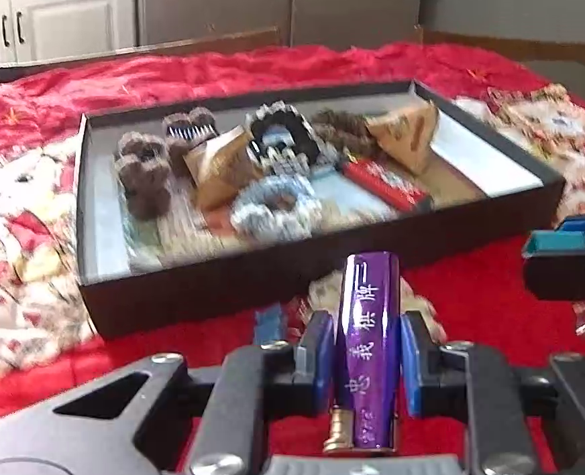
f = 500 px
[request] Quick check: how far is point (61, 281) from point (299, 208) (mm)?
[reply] Approximately 158 millimetres.
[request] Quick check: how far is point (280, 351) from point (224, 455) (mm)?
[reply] Approximately 40 millimetres.
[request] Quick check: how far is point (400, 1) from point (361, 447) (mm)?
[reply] Approximately 1655 millimetres.
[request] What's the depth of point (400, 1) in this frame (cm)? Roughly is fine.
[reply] 150 centimetres from the camera.
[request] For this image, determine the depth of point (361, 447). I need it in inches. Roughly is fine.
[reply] I'd say 4 inches.
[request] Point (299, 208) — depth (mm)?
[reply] Depth: 317 millimetres.
